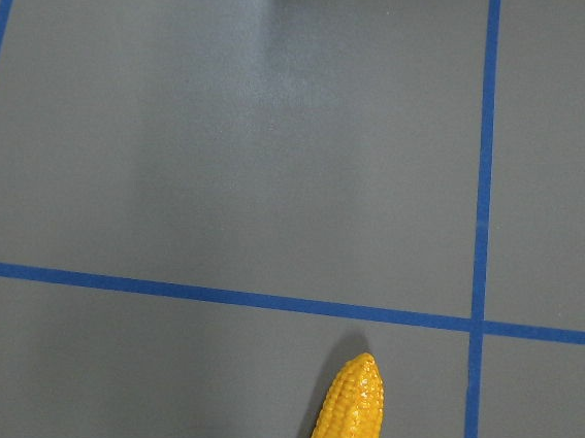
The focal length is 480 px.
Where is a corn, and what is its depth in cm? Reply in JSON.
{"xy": [350, 420], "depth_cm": 30.6}
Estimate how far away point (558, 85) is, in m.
0.393
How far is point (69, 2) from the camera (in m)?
0.384
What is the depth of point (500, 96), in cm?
38.9
